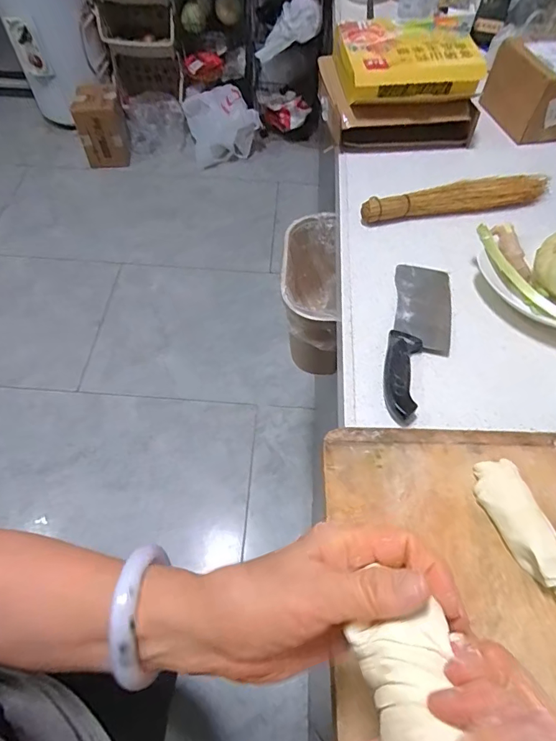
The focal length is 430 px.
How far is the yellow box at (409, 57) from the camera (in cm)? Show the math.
Opposite edges: (335, 63), (485, 58)
Real size parallel to the image plane ≈ 28.5 cm
Apparent size = √((485 − 335)² + (63 − 58)²) = 150 px
Depth = focal length × real size / apparent size = 430 × 28.5 / 150 = 81.7 cm
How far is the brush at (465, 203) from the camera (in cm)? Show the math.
Opposite edges: (360, 211), (547, 186)
Real size parallel to the image plane ≈ 32.6 cm
Apparent size = √((547 − 360)² + (211 − 186)²) = 189 px
Depth = focal length × real size / apparent size = 430 × 32.6 / 189 = 74.2 cm
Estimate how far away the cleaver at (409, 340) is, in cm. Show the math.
Opposite edges: (426, 267), (408, 425)
Real size parallel to the image plane ≈ 22.0 cm
Apparent size = √((426 − 408)² + (425 − 267)²) = 159 px
Depth = focal length × real size / apparent size = 430 × 22.0 / 159 = 59.5 cm
